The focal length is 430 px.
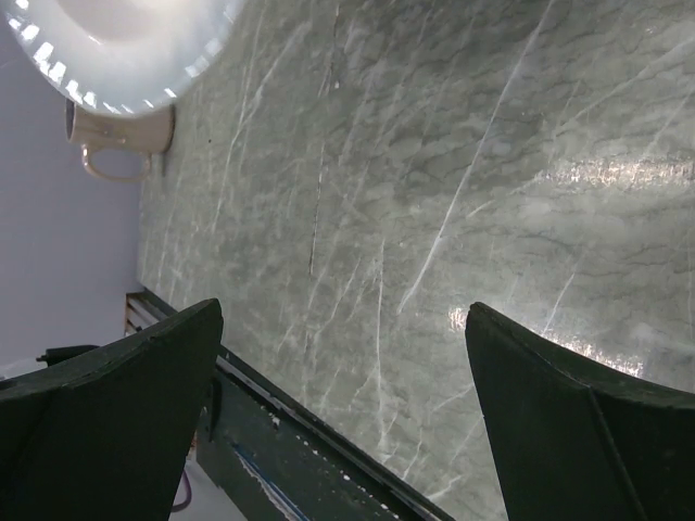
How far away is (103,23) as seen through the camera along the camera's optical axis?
0.186 metres

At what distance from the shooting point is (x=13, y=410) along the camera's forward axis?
61 millimetres

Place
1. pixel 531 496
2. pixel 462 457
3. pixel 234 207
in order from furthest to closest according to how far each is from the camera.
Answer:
pixel 234 207 > pixel 462 457 > pixel 531 496

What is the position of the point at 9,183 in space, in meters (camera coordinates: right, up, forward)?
(-0.513, 0.110, 0.623)

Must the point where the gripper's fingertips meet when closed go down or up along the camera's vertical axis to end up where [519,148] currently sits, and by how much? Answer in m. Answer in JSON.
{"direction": "up", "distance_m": 0.073}

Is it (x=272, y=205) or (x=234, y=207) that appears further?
(x=234, y=207)

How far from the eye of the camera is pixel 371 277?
0.290 m

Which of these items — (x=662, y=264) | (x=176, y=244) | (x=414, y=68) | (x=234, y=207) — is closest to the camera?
(x=662, y=264)

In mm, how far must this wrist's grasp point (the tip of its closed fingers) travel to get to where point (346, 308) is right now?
161

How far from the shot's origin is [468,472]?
232 millimetres

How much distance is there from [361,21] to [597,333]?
251 mm

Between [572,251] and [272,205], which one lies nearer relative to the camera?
[572,251]

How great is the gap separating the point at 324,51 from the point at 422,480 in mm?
311

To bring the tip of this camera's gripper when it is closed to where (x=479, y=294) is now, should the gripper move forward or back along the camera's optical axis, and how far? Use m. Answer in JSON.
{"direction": "forward", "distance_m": 0.078}

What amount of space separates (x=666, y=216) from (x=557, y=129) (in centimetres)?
6.0

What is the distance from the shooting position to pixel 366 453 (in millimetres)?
294

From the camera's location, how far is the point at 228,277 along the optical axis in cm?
45.6

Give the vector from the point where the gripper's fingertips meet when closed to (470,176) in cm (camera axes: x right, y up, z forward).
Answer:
(6.7, 6.3, 8.2)

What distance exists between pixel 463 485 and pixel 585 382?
0.189 m

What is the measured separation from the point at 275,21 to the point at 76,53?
233 mm

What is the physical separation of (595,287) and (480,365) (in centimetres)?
8.6

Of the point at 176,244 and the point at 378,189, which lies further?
the point at 176,244

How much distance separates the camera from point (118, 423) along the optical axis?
3.41 inches

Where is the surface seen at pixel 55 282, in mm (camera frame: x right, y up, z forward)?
(-484, -39, 680)

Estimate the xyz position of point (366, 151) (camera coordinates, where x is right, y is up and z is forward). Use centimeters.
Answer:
(0.7, 7.4, 29.4)

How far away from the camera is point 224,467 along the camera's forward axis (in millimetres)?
452

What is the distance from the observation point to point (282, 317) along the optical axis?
37.5 cm
